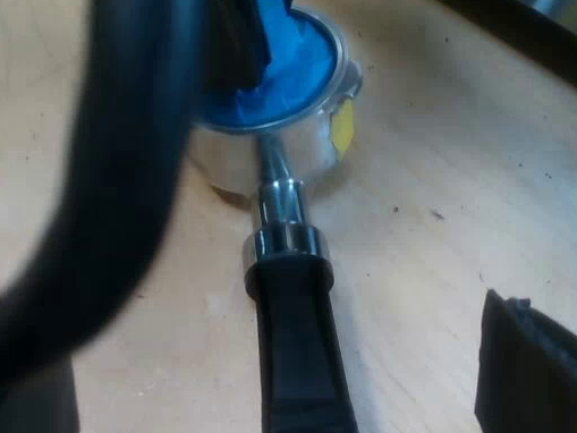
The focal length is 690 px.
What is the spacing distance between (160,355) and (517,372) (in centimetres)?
12.7

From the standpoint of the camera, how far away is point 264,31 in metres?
0.187

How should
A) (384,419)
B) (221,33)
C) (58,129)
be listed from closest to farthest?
1. (221,33)
2. (384,419)
3. (58,129)

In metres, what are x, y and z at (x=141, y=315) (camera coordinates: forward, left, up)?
(0.210, 0.045, -0.030)

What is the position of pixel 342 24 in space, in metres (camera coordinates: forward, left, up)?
(0.280, -0.022, 0.077)

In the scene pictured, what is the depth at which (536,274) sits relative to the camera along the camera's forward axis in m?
0.216

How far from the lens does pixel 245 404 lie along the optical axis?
0.636 feet

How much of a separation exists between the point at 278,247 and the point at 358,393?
4.7 cm

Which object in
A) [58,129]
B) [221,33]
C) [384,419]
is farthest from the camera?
[58,129]

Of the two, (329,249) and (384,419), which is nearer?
(384,419)

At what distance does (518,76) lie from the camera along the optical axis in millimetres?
262

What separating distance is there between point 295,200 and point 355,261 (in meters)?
0.030

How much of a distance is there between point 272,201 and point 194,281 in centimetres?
3.6

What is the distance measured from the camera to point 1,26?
0.282m

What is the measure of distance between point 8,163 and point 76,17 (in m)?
0.077

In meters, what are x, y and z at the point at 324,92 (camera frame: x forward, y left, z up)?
(0.198, -0.010, 0.035)

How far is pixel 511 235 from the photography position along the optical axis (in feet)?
0.733

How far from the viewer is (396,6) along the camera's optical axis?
0.935ft

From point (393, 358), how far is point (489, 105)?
0.106m

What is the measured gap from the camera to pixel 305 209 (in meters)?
0.208

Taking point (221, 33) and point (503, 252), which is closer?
point (221, 33)

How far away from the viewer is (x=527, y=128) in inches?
9.77

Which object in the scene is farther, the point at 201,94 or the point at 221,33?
the point at 201,94
